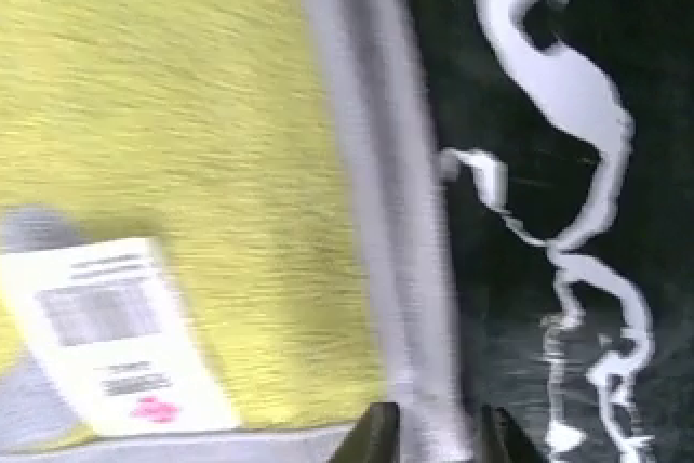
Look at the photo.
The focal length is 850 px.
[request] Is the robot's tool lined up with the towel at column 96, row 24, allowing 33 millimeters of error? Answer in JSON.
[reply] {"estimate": false}
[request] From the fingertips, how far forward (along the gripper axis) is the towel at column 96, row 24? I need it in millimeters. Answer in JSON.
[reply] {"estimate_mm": 48}
